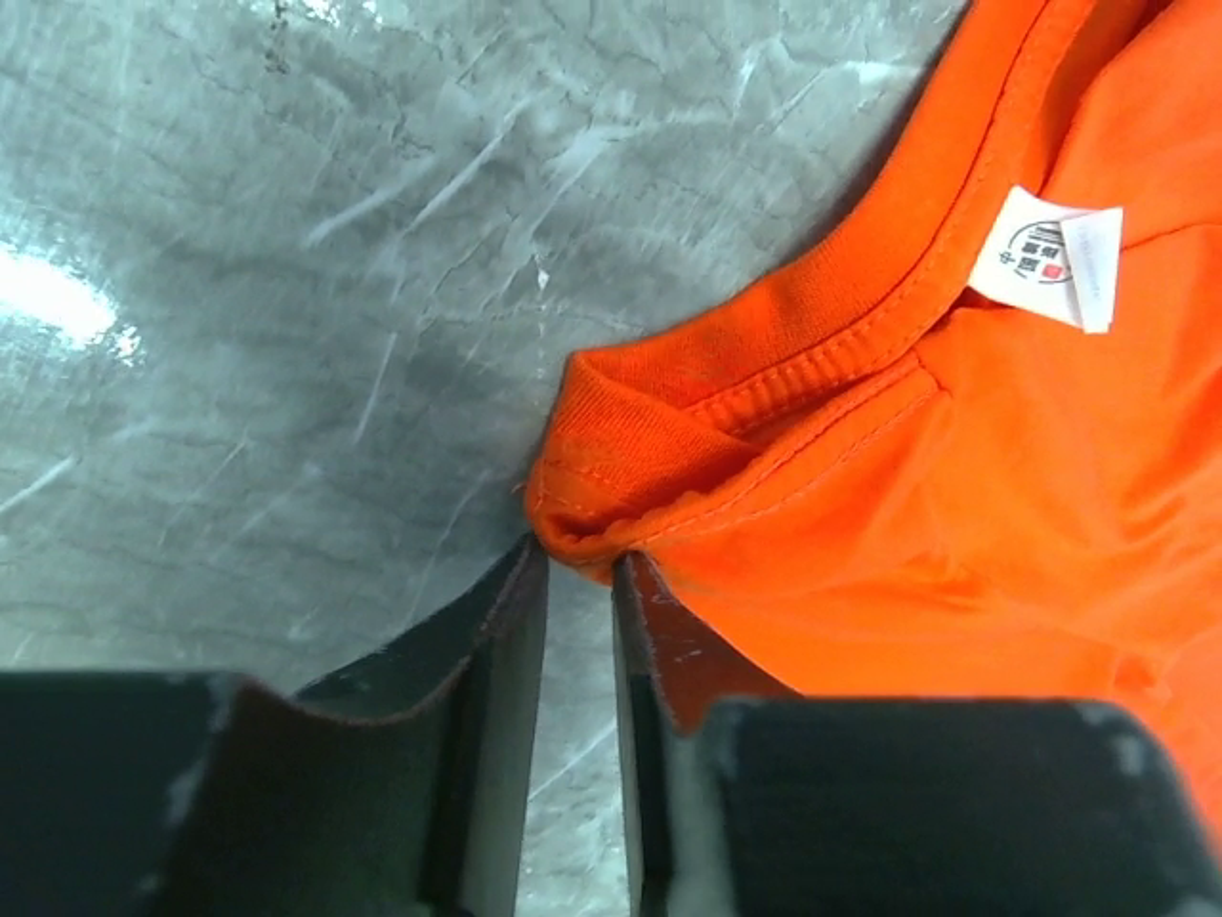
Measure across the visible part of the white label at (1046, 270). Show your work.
True size ≈ 2.4 cm
Edges: (1037, 313), (1060, 206)
Apparent size = √((1060 - 1037)² + (313 - 206)²) = 109 px
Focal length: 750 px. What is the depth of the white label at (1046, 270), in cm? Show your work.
Distance from the camera = focal length · true size / apparent size = 750 · 2.4 / 109 = 16.5 cm
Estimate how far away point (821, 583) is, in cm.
17.8
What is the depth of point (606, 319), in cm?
14.1
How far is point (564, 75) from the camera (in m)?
0.12
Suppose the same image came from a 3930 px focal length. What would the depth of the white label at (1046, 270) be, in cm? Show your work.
Distance from the camera = focal length · true size / apparent size = 3930 · 2.4 / 109 = 86.5 cm
